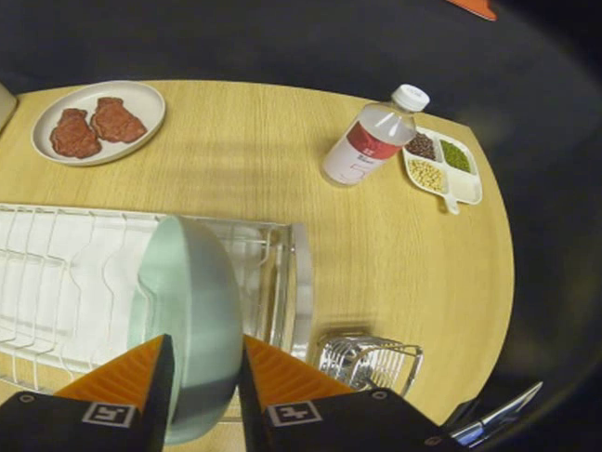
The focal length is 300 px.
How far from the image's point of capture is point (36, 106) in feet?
1.05

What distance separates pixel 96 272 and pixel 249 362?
261 mm

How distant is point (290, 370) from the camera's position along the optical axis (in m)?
0.11

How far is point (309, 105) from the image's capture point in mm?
430

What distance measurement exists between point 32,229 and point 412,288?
0.49 metres

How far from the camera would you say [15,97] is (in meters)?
0.30

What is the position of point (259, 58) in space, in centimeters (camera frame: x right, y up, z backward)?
(-4.1, 30.8, -42.2)

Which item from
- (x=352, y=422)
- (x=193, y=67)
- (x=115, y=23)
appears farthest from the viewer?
(x=193, y=67)

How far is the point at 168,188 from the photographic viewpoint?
337mm

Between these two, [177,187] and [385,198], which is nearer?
[177,187]

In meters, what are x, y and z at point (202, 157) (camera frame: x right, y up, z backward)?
(-0.119, 0.100, -0.361)

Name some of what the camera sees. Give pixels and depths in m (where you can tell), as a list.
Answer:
- clear bottle (374,138)
- plate (187,298)
- dish rack (29,288): 0.247 m
- small wire basket (371,361)
- round wooden tabletop (261,158): 0.381 m
- white divided dish (444,165): 0.446 m

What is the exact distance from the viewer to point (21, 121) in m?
0.31

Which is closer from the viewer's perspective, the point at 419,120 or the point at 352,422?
the point at 352,422

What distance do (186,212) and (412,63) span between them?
1.517ft

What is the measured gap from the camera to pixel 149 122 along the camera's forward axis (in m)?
0.34

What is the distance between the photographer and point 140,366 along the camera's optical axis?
0.09 meters

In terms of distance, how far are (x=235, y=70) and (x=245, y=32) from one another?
0.09 meters
